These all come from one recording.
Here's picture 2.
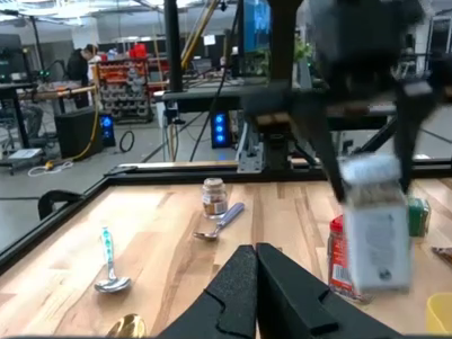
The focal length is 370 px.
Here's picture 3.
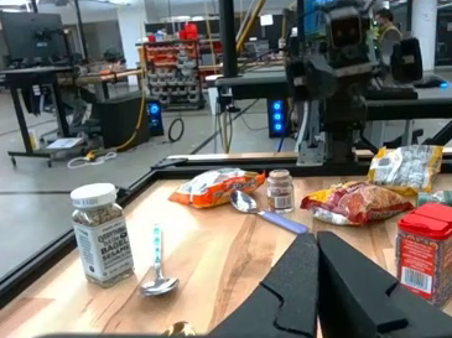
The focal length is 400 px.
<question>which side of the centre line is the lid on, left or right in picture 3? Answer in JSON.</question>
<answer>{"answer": "left"}</answer>
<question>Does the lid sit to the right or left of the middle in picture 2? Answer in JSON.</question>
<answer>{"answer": "right"}</answer>
